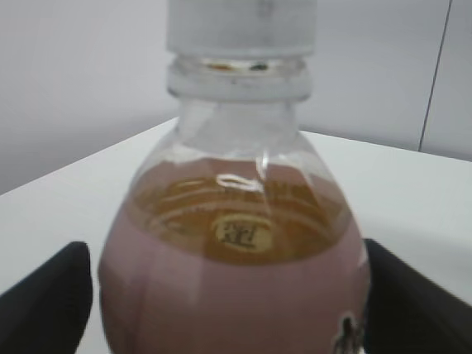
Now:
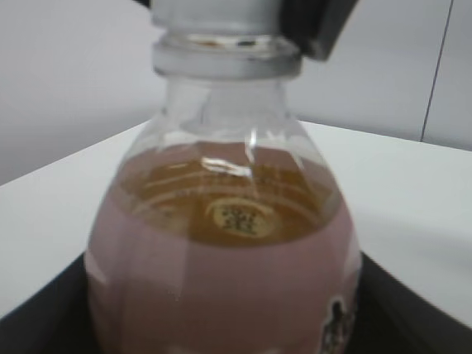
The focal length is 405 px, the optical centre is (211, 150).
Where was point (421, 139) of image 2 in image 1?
[420, 148]
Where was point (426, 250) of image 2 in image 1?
[426, 259]
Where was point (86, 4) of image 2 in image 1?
[87, 14]
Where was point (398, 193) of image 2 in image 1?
[398, 203]
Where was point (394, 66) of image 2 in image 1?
[393, 76]
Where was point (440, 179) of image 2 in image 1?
[439, 188]
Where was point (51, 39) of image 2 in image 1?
[52, 48]
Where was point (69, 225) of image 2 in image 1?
[70, 234]
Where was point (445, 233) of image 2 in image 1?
[446, 243]
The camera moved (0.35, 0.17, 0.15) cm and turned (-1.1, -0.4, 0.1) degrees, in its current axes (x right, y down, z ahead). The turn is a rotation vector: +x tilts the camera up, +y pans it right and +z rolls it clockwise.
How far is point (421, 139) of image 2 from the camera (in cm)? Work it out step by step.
In image 1: (420, 148)
Lens distortion: small
Corrected for the turn = (420, 148) rotated by (1.1, 0.4, -0.1) degrees = (424, 140)
Disparity in x = 424 - 421 = 3 px, too small to triangulate
Depth by eye: about 60.5 cm
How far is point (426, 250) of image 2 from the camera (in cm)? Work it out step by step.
In image 1: (426, 259)
Lens distortion: small
Corrected for the turn = (426, 259) rotated by (1.1, 0.4, -0.1) degrees = (429, 251)
Disparity in x = 429 - 426 = 3 px, too small to triangulate
Depth by eye: about 35.7 cm
